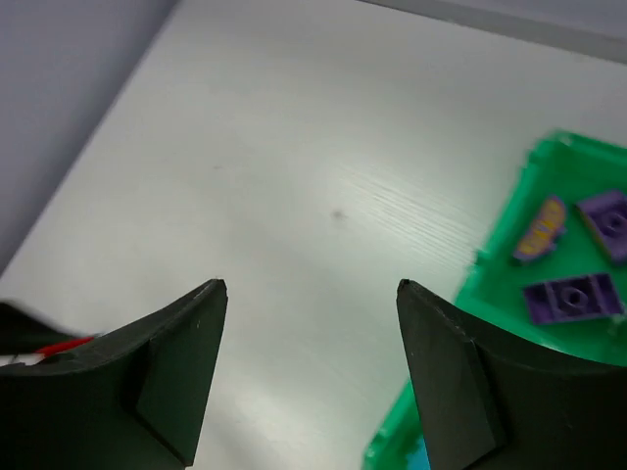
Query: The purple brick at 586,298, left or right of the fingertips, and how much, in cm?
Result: right by 20.2 cm
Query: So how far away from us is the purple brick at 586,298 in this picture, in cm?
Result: 27.9 cm
